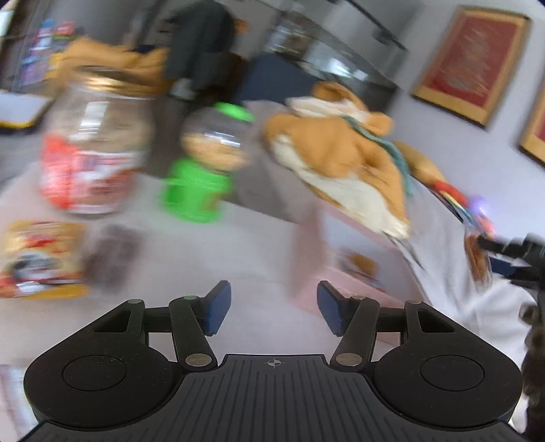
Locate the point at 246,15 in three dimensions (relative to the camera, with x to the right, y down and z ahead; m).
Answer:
(-0.452, -3.542, 3.192)

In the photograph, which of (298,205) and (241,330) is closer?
(241,330)

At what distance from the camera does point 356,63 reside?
1448mm

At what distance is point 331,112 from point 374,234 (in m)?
0.849

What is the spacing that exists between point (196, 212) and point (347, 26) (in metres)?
3.128

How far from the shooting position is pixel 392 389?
0.152ft

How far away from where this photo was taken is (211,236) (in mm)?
310

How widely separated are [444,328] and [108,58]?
1.483m

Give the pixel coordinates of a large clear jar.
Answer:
(92,142)

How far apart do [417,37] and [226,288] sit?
2402 millimetres

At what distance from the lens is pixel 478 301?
665 mm

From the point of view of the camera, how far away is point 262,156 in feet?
3.603

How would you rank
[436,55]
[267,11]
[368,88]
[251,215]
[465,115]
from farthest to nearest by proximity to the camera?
1. [267,11]
2. [368,88]
3. [436,55]
4. [465,115]
5. [251,215]

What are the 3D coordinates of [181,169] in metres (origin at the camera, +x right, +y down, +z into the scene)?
(-0.112, -0.068, 0.291)

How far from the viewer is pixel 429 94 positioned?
1.298 metres

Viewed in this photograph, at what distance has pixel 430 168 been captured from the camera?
1.051 metres

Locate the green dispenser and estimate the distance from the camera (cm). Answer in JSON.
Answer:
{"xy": [203, 163], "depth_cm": 28.2}

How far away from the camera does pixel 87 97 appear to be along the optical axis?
16.0 cm

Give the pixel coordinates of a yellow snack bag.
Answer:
[40,258]

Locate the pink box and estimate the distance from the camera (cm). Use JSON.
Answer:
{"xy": [310, 258], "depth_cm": 30.4}

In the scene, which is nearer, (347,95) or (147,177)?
(147,177)
